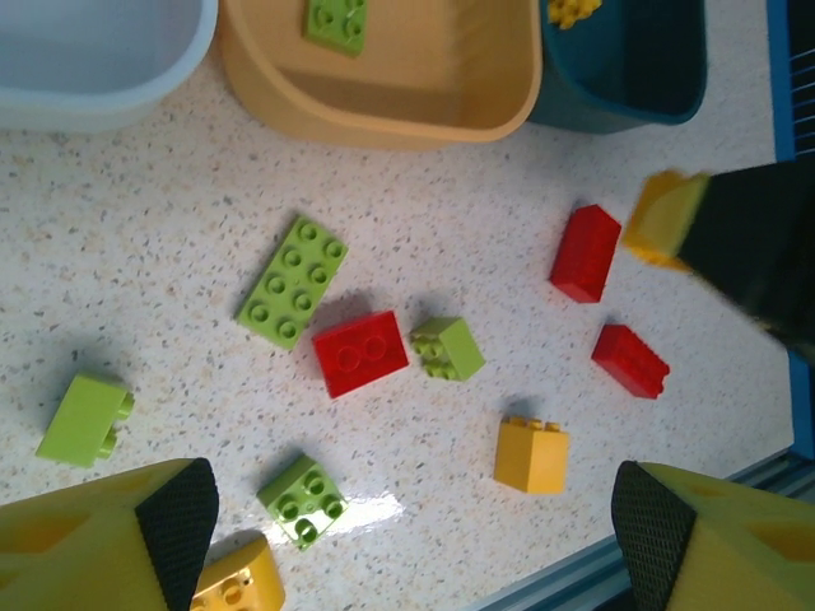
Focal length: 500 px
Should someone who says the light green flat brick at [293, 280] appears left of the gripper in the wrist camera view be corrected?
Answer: No.
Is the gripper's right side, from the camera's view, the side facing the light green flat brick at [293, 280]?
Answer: No.
